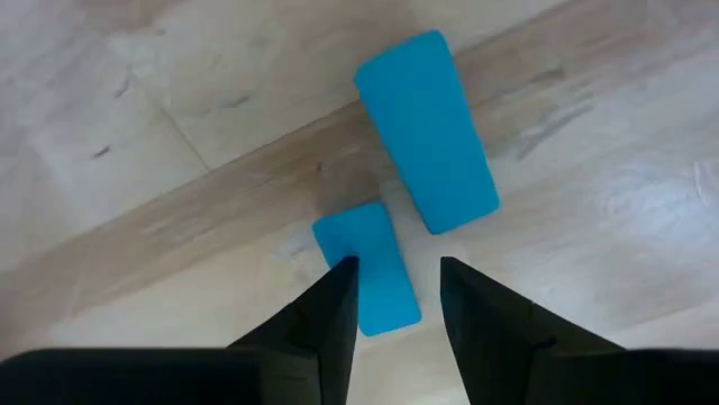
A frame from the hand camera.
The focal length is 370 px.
the light-blue eraser @ (408,83) above/below tool axis (wrist cam): 0.053 m up.
